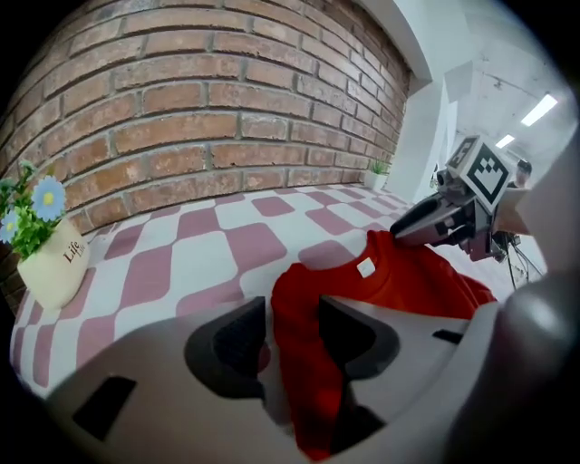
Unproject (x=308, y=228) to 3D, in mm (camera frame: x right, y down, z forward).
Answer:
(29, -4, 216)

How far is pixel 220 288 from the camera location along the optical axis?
0.386 feet

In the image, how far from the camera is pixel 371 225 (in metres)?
0.250

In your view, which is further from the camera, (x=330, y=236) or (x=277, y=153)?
(x=277, y=153)

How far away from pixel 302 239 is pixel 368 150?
1.777ft

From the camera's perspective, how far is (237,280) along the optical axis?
128 mm

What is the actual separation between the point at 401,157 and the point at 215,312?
980mm

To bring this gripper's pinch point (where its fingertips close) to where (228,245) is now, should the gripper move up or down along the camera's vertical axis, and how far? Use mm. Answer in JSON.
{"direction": "up", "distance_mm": 36}

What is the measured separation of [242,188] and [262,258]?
21.2 centimetres

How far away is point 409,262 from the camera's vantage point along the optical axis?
153mm

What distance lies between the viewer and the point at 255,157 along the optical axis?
0.278 metres

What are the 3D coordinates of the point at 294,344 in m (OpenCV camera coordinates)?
(0.003, 0.091, 0.091)

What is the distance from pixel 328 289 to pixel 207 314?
92mm

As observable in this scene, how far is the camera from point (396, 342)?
3.4cm

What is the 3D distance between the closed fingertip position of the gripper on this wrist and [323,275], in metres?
0.041

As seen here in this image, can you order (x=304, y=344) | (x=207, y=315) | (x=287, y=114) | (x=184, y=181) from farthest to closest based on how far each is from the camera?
(x=287, y=114), (x=184, y=181), (x=304, y=344), (x=207, y=315)

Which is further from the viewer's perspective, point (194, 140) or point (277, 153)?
point (277, 153)

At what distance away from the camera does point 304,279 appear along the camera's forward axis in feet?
0.365

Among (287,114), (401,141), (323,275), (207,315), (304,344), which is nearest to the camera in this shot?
(207,315)

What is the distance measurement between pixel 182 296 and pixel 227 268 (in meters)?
0.054

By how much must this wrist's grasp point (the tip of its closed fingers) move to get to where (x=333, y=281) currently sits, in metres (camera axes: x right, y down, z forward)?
(0.037, -0.001, 0.025)

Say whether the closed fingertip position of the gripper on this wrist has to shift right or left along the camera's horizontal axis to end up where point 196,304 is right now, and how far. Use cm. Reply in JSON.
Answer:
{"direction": "left", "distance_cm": 9.2}

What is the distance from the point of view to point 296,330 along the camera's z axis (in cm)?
9.0

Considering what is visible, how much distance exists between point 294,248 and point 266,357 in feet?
0.399

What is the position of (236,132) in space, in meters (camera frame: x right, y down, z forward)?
(-0.108, -0.196, 0.227)

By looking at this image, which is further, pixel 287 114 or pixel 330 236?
pixel 287 114

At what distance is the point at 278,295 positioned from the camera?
0.347 ft
